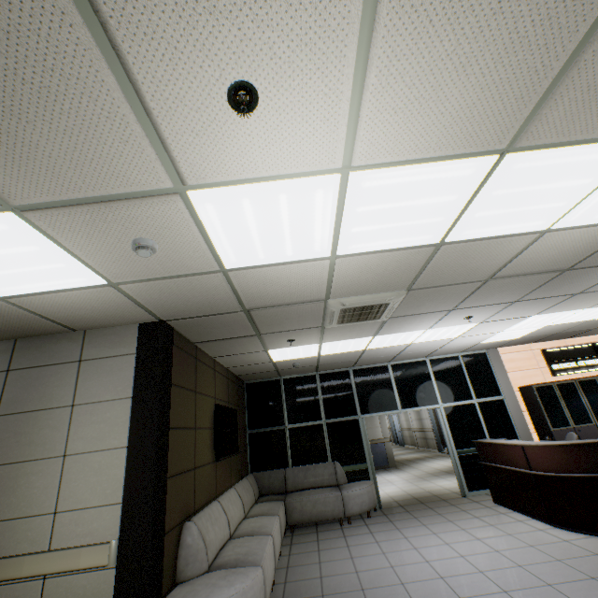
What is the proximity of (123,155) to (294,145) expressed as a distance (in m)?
0.89

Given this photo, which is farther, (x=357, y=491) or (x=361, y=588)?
(x=357, y=491)

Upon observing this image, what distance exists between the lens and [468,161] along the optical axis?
1.87m

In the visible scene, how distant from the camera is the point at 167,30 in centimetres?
110

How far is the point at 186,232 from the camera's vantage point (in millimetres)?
2154

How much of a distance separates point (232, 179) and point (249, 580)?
12.3 ft

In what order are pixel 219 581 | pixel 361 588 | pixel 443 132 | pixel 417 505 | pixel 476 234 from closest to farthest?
pixel 443 132 → pixel 476 234 → pixel 219 581 → pixel 361 588 → pixel 417 505

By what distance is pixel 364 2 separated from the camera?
1108 mm

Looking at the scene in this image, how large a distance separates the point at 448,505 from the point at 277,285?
6.76m

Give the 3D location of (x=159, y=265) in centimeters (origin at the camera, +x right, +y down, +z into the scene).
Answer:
(-117, -28, 251)

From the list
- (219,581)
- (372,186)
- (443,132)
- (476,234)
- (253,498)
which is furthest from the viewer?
(253,498)

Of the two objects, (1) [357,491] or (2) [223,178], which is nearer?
(2) [223,178]

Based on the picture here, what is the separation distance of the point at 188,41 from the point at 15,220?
1595 millimetres

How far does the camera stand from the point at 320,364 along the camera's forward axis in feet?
24.2

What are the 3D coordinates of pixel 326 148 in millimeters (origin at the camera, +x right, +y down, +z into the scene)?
(152, -834, 1652)

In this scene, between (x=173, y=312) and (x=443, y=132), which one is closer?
(x=443, y=132)

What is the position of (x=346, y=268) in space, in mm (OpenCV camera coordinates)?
(468, -301, 2963)

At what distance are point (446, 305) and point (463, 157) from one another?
293cm

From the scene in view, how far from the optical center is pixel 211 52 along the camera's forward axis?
1181 millimetres

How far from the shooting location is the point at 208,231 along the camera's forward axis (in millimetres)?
2176

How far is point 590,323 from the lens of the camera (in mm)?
6902

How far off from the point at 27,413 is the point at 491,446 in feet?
25.1

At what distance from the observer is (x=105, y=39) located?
111 cm
